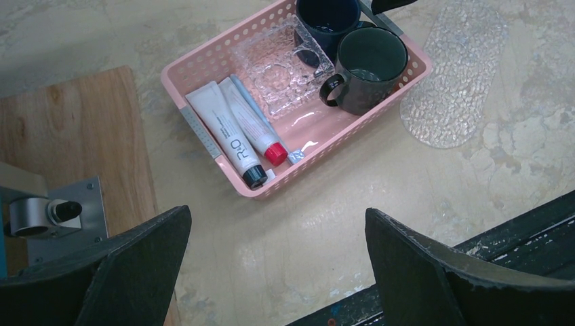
Q1. please estimate depth for the black cap at [254, 176]
Give it in centimetres.
A1. 37.1 centimetres.

Q2. From the camera, how far is pixel [378, 89]? Give it in centimetres.
A2. 37.6 centimetres.

Q3. Tell me if the wooden board at [74, 149] is nearer to the camera than 52 centimetres.
A3. Yes.

Q4. Using depth, how far is the wooden board at [74, 149] from the red cap at [275, 153]? Give it in centimetres.
A4. 29.1 centimetres.

Q5. distance camera pixel [140, 195]
Give it in centimetres.
A5. 39.6 centimetres.

Q6. How much is the distance from the pale-blue toothbrush at [252, 106] to the black cap at [254, 176]? Give it in centimetres.
A6. 11.8 centimetres.

Q7. Roughly how much farther back than pixel [53, 282] is the pale-blue toothbrush at [252, 106]? Give it in centimetres.
A7. 37.0 centimetres.

